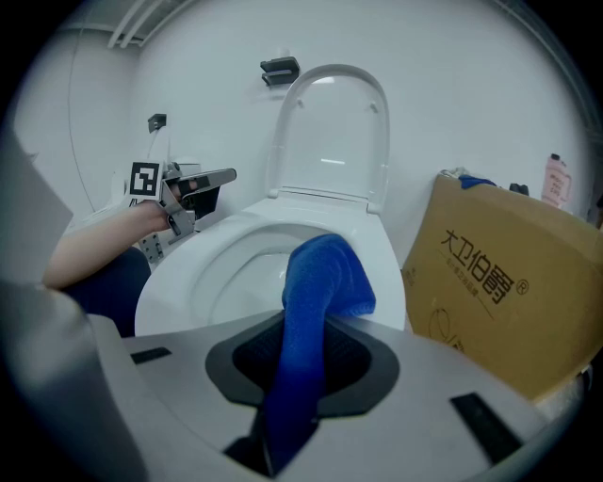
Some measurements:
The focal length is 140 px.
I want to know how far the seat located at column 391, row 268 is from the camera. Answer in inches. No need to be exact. From the lens, the seat located at column 391, row 268 is about 7in away.
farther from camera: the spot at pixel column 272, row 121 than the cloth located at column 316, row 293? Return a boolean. true
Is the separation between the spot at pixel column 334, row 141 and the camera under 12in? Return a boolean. false
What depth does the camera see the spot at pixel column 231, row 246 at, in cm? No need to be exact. From the viewpoint of this photo, the spot at pixel column 231, row 246 is 26cm away.
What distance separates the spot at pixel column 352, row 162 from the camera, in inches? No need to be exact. The spot at pixel column 352, row 162 appears at a camera distance of 16in.
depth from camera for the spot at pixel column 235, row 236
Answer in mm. The range from the camera to the spot at pixel column 235, row 236 is 259mm.
